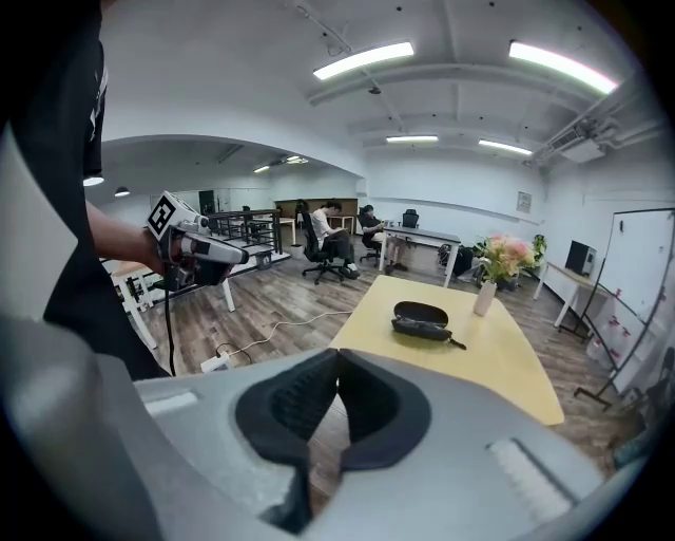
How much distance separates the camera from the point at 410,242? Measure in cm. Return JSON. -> {"estimate_cm": 522}
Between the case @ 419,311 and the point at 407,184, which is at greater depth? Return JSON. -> {"estimate": "point at 407,184"}
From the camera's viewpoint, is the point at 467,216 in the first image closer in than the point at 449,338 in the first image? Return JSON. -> {"estimate": false}
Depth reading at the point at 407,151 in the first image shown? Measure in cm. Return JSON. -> {"estimate_cm": 432}
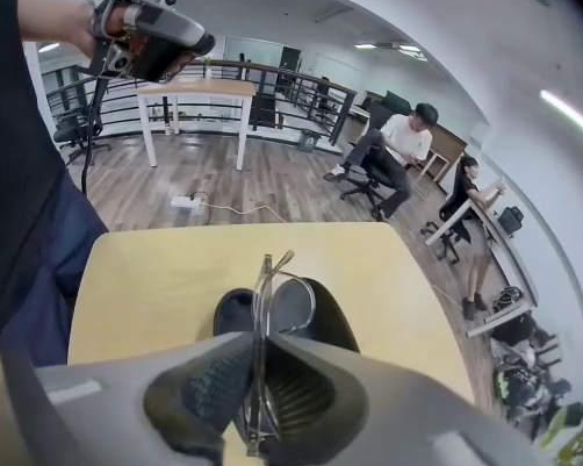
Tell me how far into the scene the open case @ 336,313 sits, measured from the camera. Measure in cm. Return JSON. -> {"estimate_cm": 19}
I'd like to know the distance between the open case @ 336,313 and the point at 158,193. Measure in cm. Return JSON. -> {"estimate_cm": 166}
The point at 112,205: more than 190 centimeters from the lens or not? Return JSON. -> {"estimate": false}
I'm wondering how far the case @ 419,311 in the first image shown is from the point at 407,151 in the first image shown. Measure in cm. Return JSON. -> {"estimate_cm": 594}
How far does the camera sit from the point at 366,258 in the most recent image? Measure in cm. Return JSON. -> {"estimate_cm": 34}
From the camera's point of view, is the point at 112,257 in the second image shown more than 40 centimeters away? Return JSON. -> {"estimate": false}
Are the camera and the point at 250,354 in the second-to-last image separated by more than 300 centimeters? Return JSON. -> {"estimate": false}
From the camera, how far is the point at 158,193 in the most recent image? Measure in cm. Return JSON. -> {"estimate_cm": 124}
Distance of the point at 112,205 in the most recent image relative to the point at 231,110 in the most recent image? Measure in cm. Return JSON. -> {"estimate_cm": 234}
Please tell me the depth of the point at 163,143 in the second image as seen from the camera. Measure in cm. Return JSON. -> {"estimate_cm": 178}
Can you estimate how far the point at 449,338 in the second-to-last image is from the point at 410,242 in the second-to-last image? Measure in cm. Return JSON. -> {"estimate_cm": 544}
